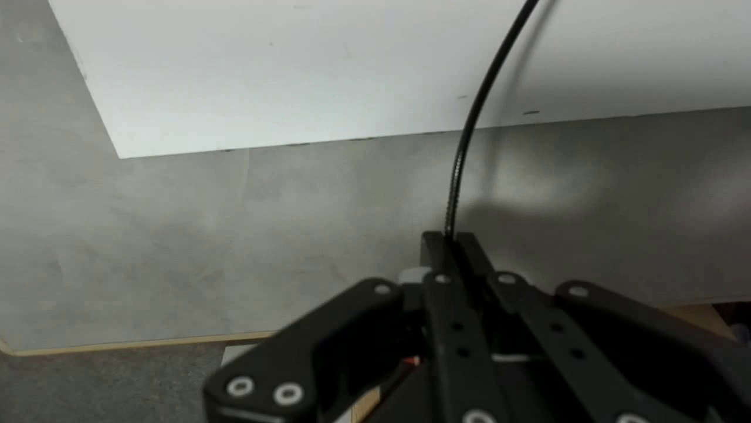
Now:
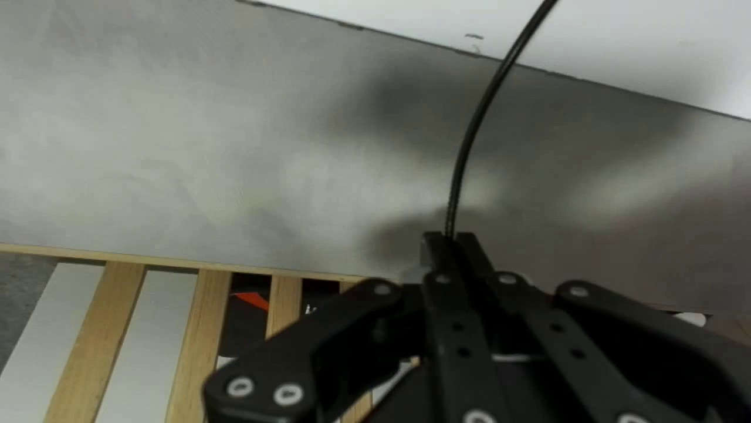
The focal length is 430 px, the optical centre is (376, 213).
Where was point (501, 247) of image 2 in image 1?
[612, 266]
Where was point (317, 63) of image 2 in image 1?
[416, 163]
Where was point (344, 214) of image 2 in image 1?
hidden
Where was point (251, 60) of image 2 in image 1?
[370, 173]
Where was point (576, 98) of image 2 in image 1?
[639, 130]
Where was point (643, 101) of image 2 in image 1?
[706, 115]
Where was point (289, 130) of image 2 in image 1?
[405, 213]
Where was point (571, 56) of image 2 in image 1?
[620, 102]
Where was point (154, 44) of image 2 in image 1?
[307, 181]
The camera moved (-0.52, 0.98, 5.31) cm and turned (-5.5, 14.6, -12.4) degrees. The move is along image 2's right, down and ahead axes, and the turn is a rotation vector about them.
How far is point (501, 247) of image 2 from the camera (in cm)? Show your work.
In image 1: (612, 266)
Lens distortion: small
Without the rotation = (612, 266) rotated by (5.5, -14.6, 12.4) degrees = (473, 255)
Parallax in x = 473 - 501 = -28 px
Pixels from centre = 473 - 376 = 97 px
Depth = (focal length * move right - pixels from centre * move ahead) / parallax = (430 * (-0.52) - 97 * 5.31) / (-28) = (-223.6 - 515.07) / (-28) = -738.67 / (-28) = 26.4 cm
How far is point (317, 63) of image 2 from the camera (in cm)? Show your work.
In image 1: (416, 163)
Lens distortion: small
Without the rotation = (416, 163) rotated by (5.5, -14.6, 12.4) degrees = (321, 118)
Parallax in y = 118 - 63 = 55 px
Pixels from centre = 118 - 213 = -95 px
Depth = (focal length * move down - pixels from centre * move ahead) / parallax = (430 * 0.98 - (-95) * 5.31) / 55 = (421.4 - (-504.45)) / 55 = 925.85 / 55 = 16.8 cm
